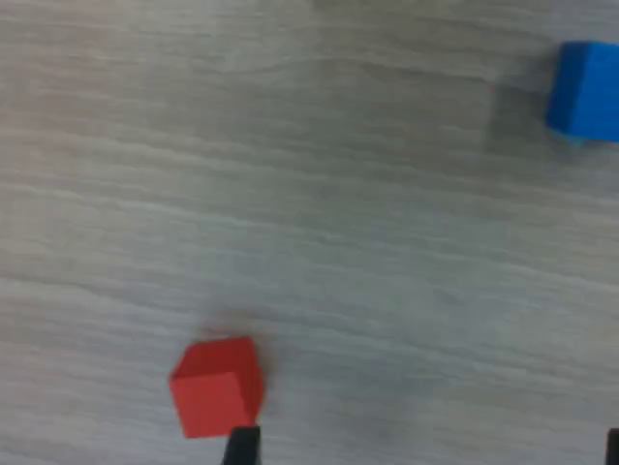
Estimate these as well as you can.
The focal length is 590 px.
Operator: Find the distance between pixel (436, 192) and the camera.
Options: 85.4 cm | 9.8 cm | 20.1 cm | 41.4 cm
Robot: 20.1 cm
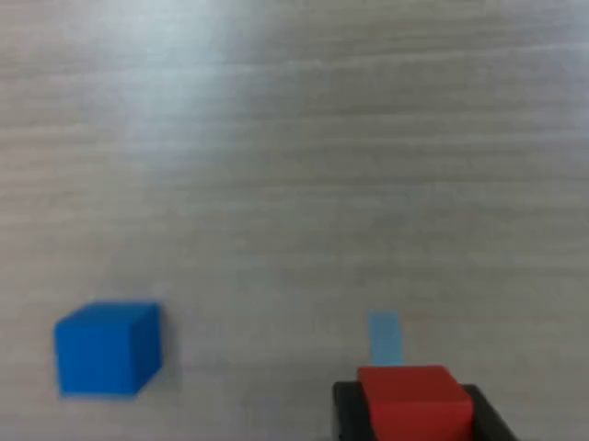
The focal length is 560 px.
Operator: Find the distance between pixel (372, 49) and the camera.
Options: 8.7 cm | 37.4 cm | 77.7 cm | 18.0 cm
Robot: 18.0 cm
